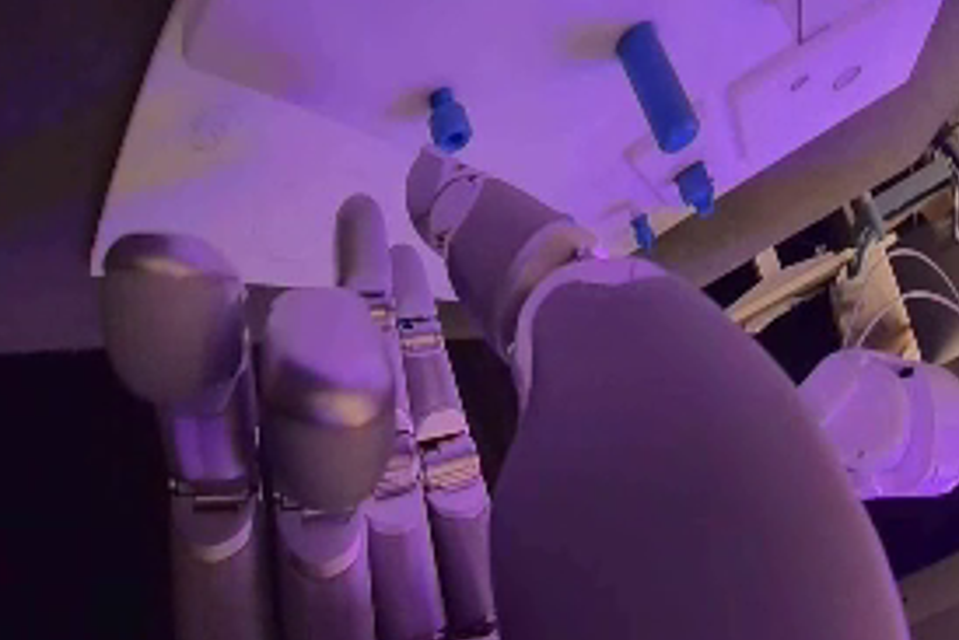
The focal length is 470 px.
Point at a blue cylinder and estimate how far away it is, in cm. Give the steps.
Location: (670, 117)
Edge pixels: (633, 30), (683, 145)
Span in pixels = √((683 - 633)² + (145 - 30)²) = 125 px
True span ≈ 4.0 cm
Depth = focal length × true span / span in pixels = 470 × 4.0 / 125 = 15.0 cm
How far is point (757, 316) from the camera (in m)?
1.74
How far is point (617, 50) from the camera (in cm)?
15.8
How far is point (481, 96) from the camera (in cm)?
16.9
